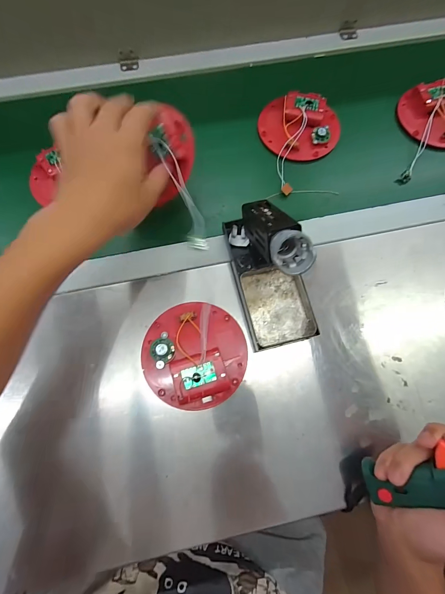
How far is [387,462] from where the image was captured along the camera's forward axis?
0.270 m

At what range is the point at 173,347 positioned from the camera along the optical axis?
0.334 m

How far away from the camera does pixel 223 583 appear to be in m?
0.347

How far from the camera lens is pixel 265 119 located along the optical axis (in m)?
0.444

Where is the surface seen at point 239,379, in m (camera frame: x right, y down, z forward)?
(0.020, 0.095, 0.332)

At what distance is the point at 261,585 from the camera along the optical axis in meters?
0.346

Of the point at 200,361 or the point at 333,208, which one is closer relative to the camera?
the point at 200,361

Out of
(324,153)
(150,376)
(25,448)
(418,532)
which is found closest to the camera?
(418,532)

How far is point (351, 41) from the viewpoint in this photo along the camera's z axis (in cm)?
51.2

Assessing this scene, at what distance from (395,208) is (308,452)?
47.0cm

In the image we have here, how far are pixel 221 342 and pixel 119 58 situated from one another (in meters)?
0.502

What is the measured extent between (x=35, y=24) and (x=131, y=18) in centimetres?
14.3

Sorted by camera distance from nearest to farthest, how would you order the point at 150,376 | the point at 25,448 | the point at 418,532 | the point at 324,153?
the point at 418,532 → the point at 150,376 → the point at 25,448 → the point at 324,153

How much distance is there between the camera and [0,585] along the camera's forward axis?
32.1cm

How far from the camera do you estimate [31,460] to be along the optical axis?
0.383m

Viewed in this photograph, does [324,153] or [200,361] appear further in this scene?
[324,153]

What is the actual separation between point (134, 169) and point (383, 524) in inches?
16.20

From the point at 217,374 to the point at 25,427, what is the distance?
278 mm

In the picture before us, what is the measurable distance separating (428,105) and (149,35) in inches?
18.52

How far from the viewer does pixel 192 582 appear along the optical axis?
347mm

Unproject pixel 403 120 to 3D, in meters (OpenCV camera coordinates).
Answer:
(0.289, -0.281, 0.460)

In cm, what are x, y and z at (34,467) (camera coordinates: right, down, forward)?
(-25.1, 22.7, 38.4)

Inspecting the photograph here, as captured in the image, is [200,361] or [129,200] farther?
[200,361]
